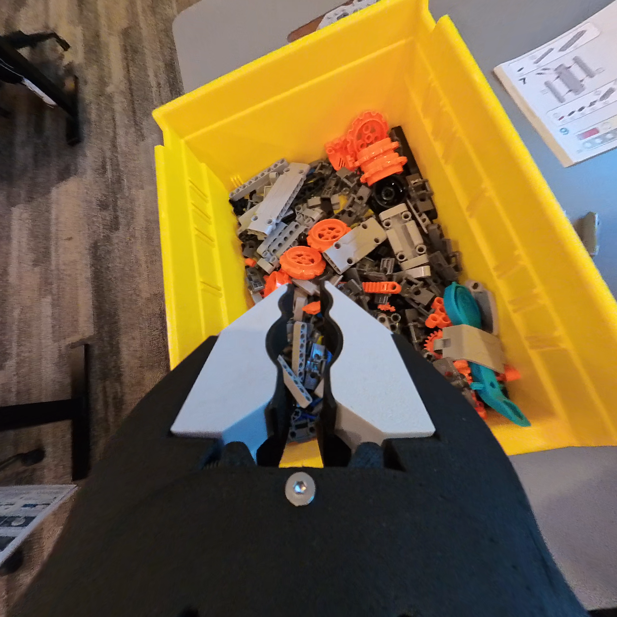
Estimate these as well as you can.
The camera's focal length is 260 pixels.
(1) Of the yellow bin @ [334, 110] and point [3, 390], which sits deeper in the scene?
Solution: Point [3, 390]
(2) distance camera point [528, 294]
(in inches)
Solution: 6in
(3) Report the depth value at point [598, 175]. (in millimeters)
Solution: 211mm
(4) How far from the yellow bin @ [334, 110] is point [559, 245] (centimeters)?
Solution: 20cm
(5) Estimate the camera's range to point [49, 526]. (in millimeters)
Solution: 1062mm
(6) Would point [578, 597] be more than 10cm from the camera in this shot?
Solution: Yes
